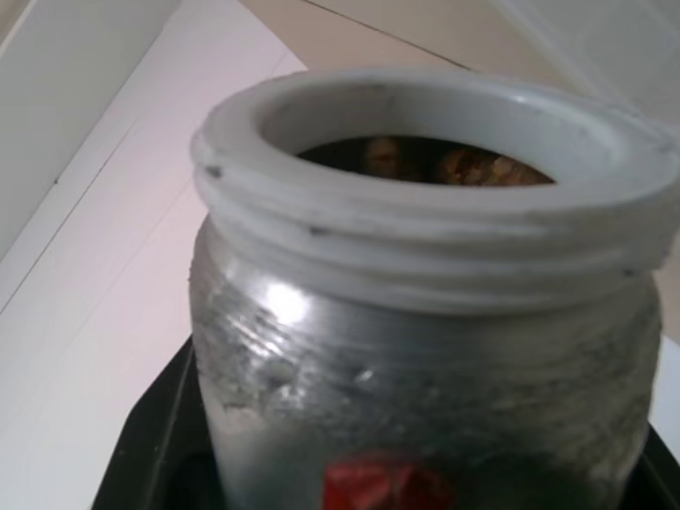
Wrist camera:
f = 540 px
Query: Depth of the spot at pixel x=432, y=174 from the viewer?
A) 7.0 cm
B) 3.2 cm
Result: A
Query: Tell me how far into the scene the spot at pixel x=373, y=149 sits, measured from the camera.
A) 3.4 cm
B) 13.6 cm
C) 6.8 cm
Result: C
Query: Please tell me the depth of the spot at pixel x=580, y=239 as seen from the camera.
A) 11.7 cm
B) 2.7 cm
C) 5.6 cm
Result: C
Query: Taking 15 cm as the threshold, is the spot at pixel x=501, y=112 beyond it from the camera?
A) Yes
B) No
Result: B
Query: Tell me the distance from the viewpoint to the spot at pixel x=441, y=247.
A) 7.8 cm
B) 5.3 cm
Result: B
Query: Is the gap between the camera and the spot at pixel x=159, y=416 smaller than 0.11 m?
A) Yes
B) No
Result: A
